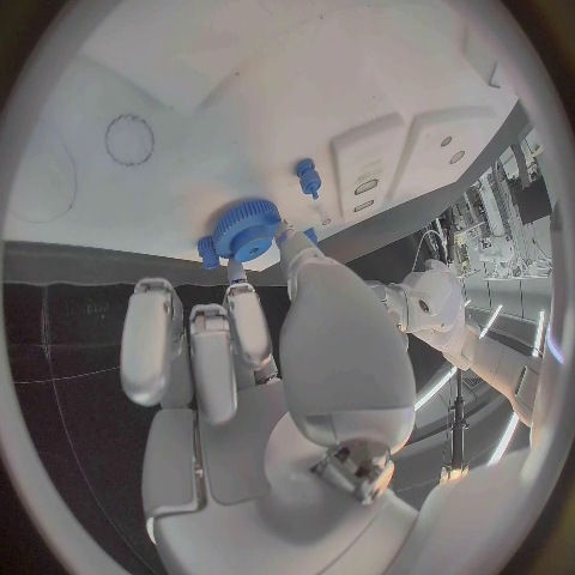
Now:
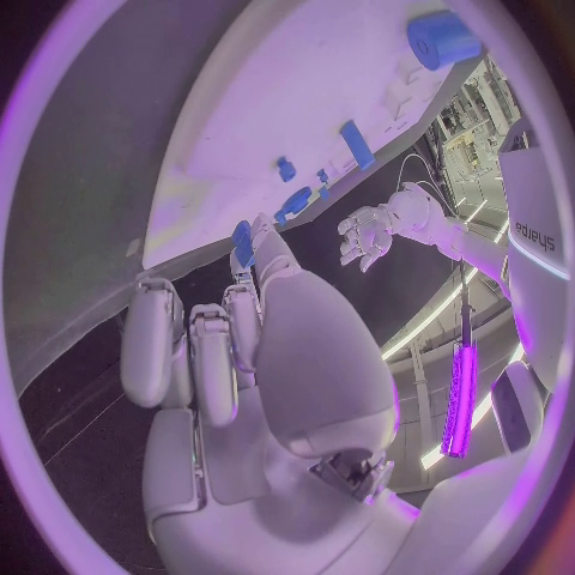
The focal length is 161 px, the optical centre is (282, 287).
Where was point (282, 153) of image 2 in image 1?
moved
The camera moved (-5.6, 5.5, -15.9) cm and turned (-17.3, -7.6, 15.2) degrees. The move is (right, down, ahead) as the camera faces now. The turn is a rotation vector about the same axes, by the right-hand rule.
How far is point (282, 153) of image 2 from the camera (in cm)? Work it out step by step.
Match in image 1: it moved, so can't triangulate
Depth: about 10.7 cm
